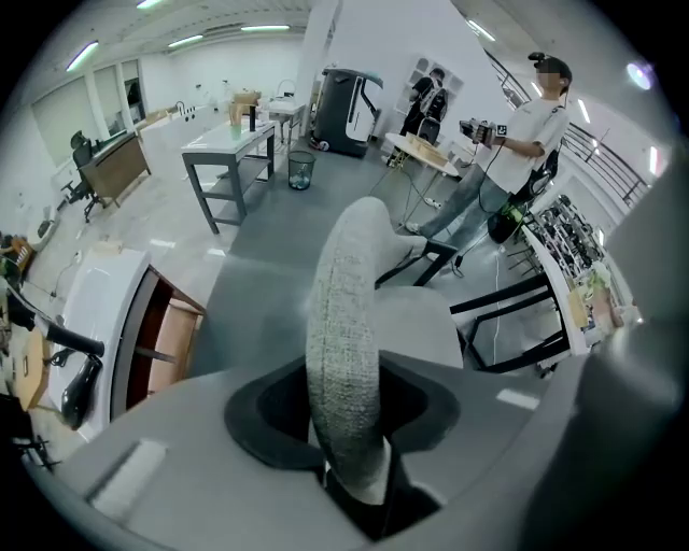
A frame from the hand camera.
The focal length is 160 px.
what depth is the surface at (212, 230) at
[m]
1.190 meters.
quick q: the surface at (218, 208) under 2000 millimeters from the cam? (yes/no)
Yes.
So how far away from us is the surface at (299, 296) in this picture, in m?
0.859 meters.
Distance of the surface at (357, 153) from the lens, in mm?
1926 millimeters.
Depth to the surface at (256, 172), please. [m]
1.116 meters.
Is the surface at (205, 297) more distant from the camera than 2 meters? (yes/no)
No.
